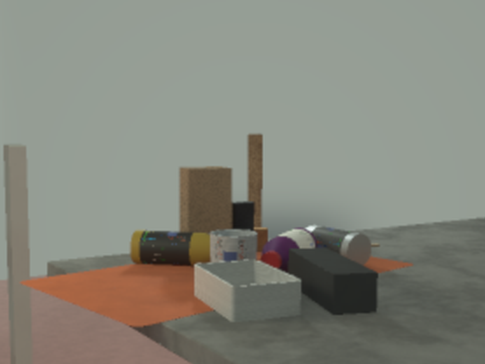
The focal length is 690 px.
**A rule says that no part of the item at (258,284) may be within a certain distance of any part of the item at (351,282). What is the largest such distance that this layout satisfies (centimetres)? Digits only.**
3.6

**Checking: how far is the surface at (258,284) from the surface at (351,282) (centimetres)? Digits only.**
11.6

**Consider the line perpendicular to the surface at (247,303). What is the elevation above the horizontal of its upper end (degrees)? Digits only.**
0

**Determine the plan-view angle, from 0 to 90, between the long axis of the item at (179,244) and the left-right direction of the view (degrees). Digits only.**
11

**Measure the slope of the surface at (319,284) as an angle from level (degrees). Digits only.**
90

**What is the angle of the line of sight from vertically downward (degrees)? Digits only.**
85

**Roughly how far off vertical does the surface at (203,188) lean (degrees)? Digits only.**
0

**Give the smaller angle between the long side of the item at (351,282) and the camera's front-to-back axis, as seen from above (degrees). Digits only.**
14

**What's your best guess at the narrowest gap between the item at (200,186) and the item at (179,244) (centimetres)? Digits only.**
1.1

